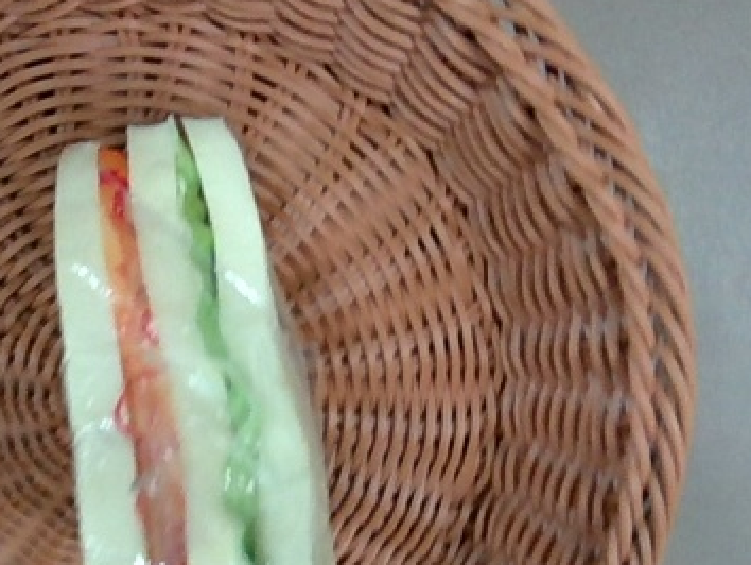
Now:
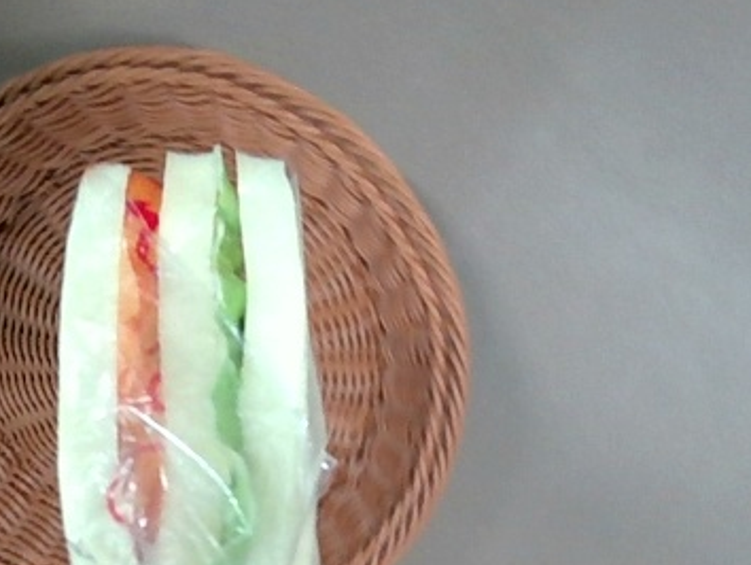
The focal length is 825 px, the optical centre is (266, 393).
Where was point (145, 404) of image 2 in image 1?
moved
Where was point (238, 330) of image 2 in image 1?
moved
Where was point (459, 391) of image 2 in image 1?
[676, 417]
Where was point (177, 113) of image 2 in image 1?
out of view
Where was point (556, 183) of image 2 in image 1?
out of view
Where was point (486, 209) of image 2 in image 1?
[662, 103]
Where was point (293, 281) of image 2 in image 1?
moved
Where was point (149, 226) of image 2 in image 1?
moved
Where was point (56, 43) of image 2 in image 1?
out of view
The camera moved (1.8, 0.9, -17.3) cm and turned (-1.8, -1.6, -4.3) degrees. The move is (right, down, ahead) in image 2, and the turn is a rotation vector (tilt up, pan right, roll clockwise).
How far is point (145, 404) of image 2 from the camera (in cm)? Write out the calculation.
Match in image 1: it moved, so can't triangulate
Depth by eye ~ 13.1 cm
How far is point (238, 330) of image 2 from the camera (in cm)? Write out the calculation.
Match in image 1: it moved, so can't triangulate
Depth by eye ~ 13.7 cm
